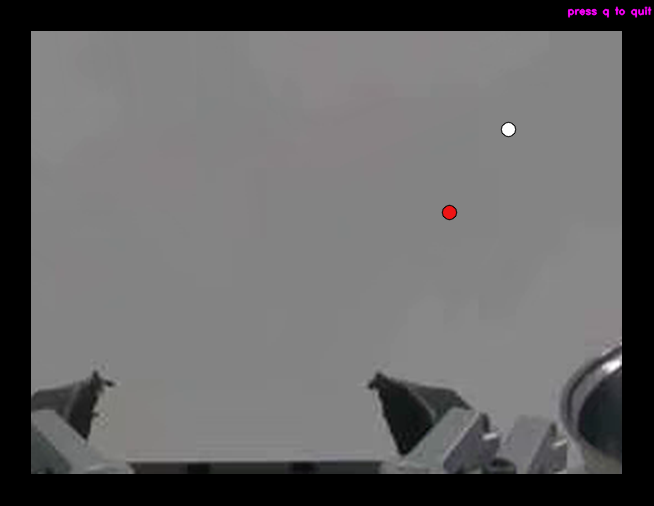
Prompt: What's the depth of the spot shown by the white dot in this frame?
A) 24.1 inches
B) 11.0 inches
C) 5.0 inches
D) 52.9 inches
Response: A

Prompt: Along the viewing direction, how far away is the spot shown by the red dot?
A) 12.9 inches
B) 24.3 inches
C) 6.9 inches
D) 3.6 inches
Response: B

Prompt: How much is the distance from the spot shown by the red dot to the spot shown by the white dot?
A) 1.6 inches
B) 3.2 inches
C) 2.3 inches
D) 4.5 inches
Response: B

